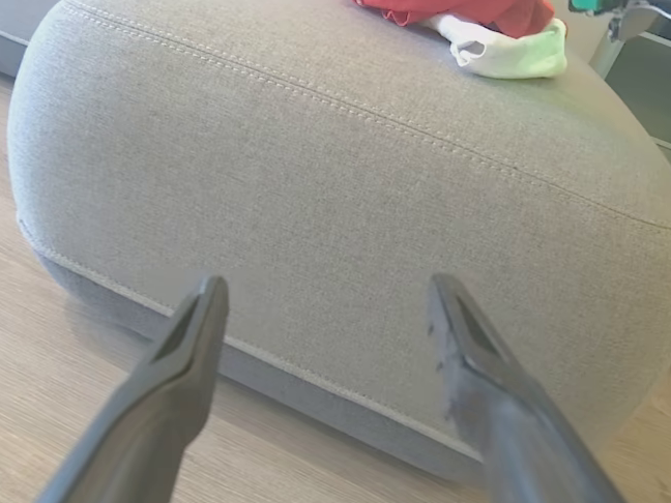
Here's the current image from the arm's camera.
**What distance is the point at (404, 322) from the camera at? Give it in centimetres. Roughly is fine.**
Close to 37 cm.

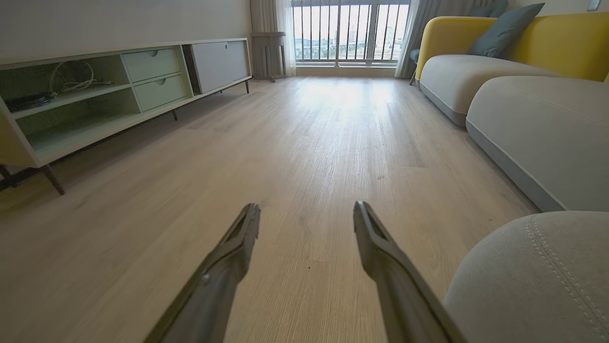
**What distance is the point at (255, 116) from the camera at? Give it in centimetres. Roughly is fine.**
Close to 182 cm.

